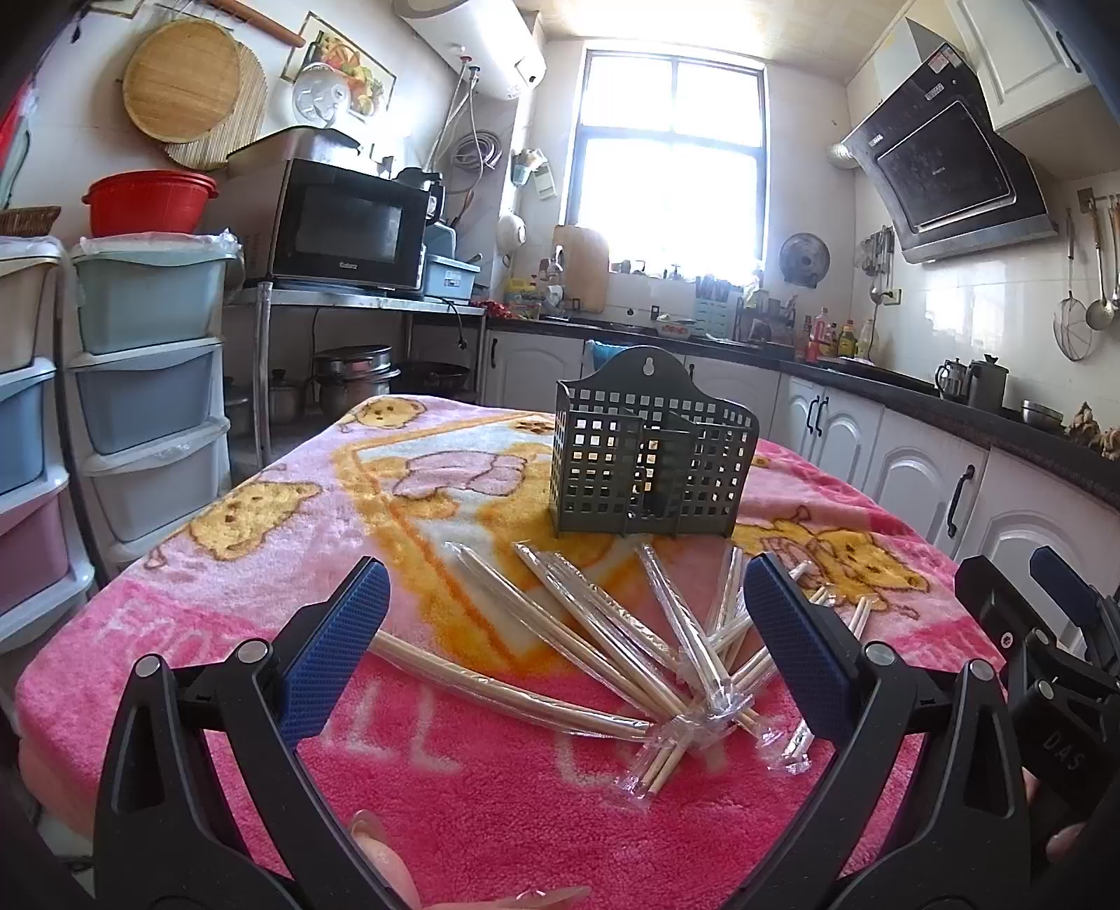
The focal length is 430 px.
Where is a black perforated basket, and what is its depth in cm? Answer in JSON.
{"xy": [647, 453], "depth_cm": 36.0}
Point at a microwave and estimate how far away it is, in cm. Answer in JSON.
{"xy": [316, 222], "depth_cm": 70.2}
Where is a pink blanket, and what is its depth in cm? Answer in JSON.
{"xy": [488, 803], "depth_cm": 12.4}
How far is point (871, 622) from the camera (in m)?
0.246
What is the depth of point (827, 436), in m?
1.110
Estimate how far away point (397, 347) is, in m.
1.756
